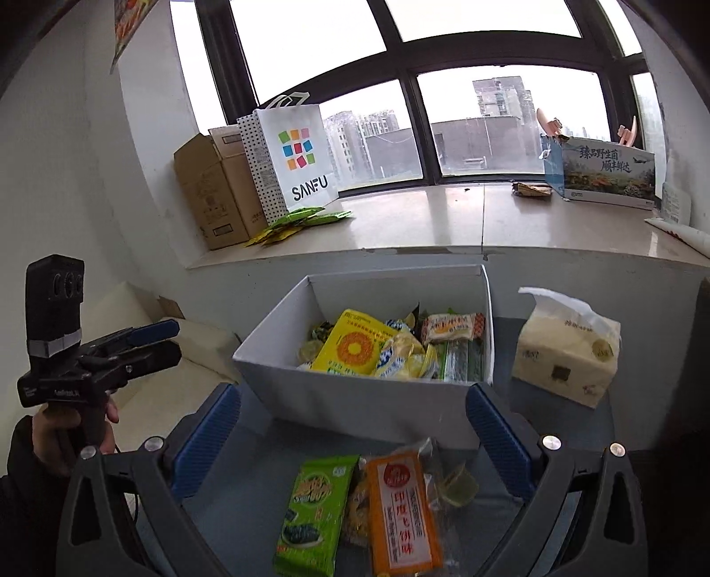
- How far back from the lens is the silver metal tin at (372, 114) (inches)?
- Not visible.
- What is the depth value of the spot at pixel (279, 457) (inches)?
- 12.1 inches.
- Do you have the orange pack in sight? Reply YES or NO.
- YES.
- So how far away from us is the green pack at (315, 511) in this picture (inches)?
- 8.5 inches.
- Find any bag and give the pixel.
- (295, 156)
